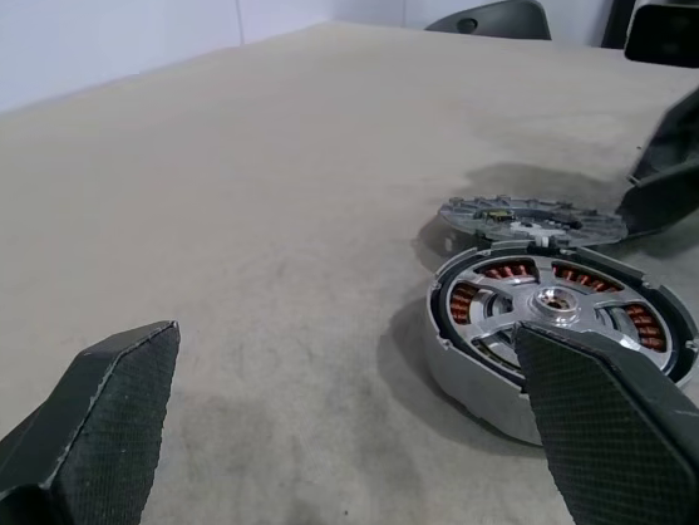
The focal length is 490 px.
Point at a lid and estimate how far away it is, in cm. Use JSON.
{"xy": [502, 219], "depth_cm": 25.3}
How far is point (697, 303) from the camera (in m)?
0.231
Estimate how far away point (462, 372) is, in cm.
17.6
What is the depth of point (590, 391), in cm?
7.7
